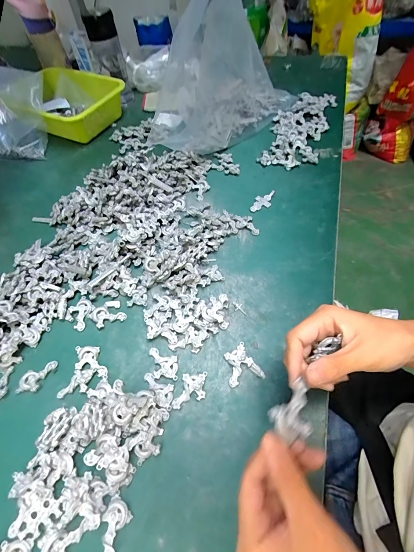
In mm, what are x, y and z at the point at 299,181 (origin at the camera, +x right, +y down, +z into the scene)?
(171, -175, 521)

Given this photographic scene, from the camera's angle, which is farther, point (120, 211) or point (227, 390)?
point (120, 211)

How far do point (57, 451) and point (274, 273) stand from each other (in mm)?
337

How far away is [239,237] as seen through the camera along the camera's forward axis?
0.452m

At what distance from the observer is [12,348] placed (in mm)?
357

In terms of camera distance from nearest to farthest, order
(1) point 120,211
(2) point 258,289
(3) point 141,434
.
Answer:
(3) point 141,434 < (2) point 258,289 < (1) point 120,211

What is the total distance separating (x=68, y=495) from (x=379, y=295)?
129.1 cm

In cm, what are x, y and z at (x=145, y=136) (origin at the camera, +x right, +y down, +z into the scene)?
(-14.3, -32.4, 64.9)

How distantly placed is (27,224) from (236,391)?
0.471 metres

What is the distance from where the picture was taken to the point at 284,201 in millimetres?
490

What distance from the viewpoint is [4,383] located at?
34.6 centimetres

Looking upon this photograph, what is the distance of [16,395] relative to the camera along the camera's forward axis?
0.340m

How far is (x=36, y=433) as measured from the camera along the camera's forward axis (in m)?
0.318

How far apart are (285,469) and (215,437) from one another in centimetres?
12.9

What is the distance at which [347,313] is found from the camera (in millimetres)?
240

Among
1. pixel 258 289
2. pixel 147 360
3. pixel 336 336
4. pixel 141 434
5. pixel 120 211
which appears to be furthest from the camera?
pixel 120 211

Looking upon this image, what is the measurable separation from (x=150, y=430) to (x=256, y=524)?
0.503ft

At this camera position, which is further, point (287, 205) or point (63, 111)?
point (63, 111)

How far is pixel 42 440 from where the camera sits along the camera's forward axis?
0.980 ft

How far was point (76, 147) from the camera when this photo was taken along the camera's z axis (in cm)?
65.7

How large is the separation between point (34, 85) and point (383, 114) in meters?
1.750

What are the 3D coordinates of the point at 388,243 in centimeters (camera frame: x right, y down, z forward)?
(90.4, -16.3, 139.3)
